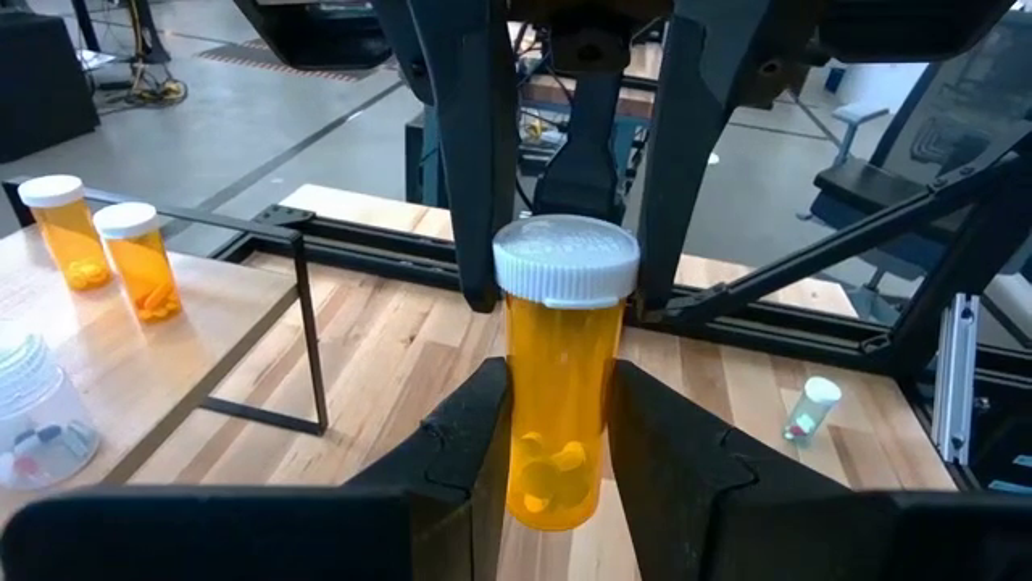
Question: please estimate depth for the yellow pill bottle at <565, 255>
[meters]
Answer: Around 0.091 m.

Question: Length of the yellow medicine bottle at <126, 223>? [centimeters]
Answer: That's around 6.5 cm.

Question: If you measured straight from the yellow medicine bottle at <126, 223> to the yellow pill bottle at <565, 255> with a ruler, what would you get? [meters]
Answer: About 0.266 m, straight-line.

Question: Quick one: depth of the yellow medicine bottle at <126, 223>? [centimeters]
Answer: Looks like 25.8 cm.

